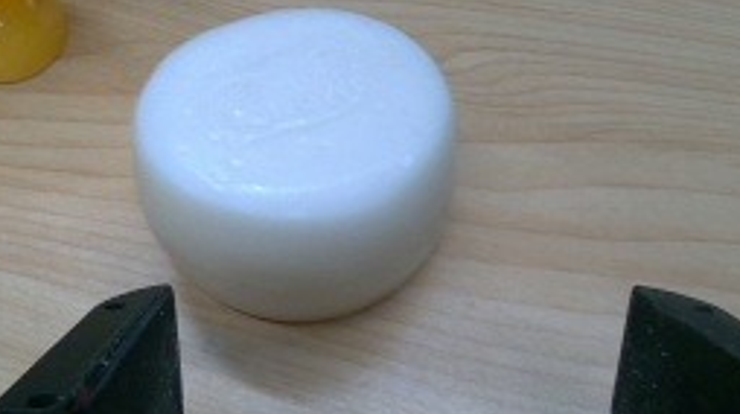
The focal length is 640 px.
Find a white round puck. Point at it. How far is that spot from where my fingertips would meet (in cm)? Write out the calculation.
Where the fingertips would meet: pixel (395, 340), depth ≈ 11.2 cm
White round puck: pixel (298, 179), depth ≈ 11.2 cm
Ahead = object depth - fingertip depth = 11.2 - 11.2 = 0.0 cm
Right of the fingertips ≈ -1.7 cm
Down from the fingertips ≈ -2.8 cm
Total distance = √(ahead² + right² + down²) = √(0.0² + (-1.7)² + (-2.8)²) = 3.3 cm
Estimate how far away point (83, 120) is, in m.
0.171
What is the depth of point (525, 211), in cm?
15.4
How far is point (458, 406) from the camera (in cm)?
12.7
